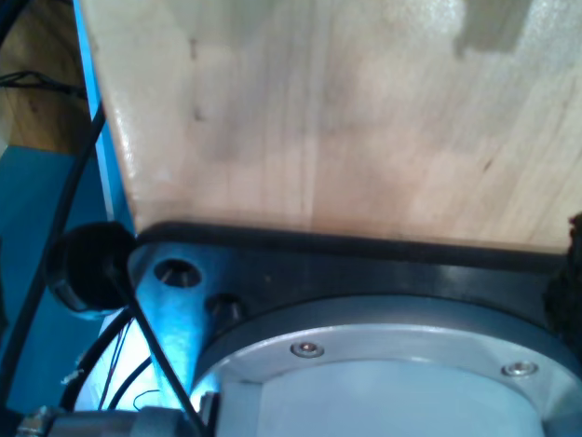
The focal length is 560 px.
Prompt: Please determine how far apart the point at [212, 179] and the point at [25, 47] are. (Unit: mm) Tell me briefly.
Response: Looks like 1031 mm.

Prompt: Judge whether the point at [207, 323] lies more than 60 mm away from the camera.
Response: yes

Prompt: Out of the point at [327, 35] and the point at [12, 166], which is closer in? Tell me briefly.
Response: The point at [327, 35], by the look of it.

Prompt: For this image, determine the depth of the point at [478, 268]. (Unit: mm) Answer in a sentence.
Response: It's roughly 131 mm from the lens.

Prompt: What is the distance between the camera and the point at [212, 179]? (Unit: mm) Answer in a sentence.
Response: The camera is 123 mm from the point at [212, 179].

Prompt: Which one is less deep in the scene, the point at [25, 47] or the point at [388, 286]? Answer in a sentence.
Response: It looks like the point at [388, 286] is nearer.

